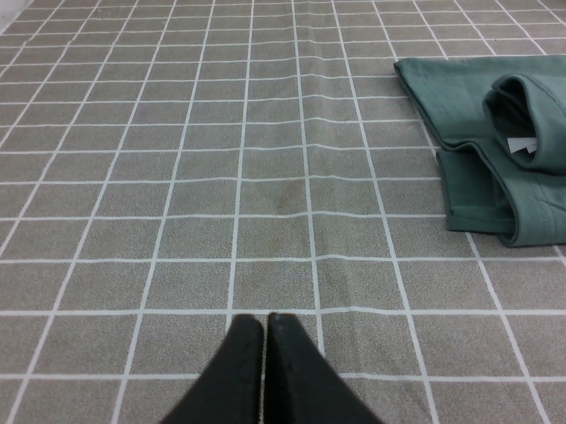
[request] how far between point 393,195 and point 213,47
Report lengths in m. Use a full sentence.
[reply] distance from point 393,195 to point 213,47 is roughly 0.283 metres
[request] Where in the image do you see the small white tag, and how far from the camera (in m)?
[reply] 522,144, 0.336 metres
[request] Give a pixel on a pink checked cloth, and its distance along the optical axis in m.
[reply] I don't see a pink checked cloth.
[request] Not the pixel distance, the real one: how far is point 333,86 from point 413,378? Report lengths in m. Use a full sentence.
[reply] distance from point 333,86 to point 413,378 is roughly 0.296 metres
